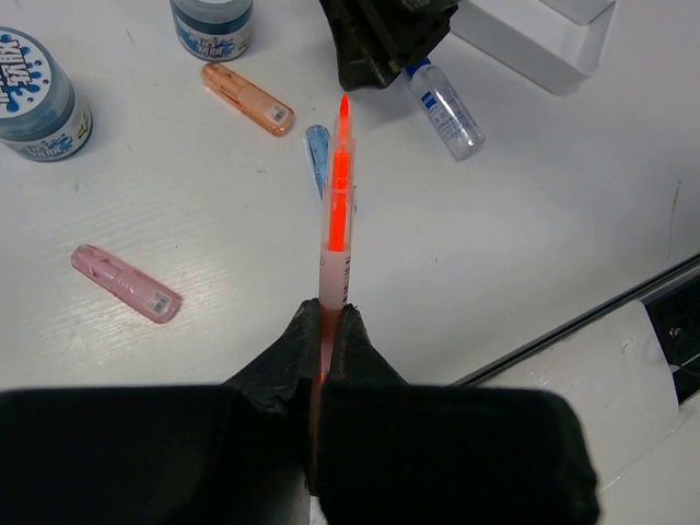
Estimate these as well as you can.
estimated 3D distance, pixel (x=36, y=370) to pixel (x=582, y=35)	0.612 m
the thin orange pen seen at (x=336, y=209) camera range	0.126 m
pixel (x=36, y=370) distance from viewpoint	0.310 m
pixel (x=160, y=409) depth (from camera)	0.033 m
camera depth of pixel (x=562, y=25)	0.471 m
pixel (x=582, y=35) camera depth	0.473 m
